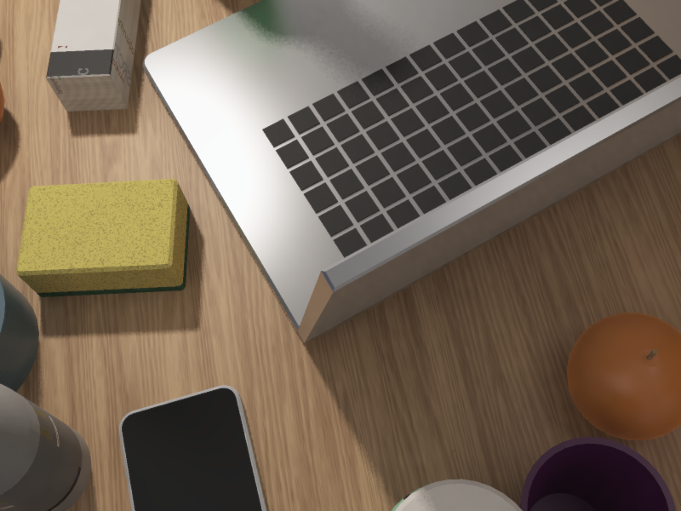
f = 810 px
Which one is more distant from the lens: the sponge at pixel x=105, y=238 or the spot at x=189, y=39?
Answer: The spot at x=189, y=39.
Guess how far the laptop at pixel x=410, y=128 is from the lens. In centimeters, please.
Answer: About 52.7 cm.
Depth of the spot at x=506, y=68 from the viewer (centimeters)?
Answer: About 54.2 cm.
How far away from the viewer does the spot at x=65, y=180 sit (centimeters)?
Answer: About 54.1 cm.
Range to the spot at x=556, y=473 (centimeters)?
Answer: About 40.2 cm.
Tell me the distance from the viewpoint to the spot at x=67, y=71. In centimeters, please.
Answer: About 53.1 cm.
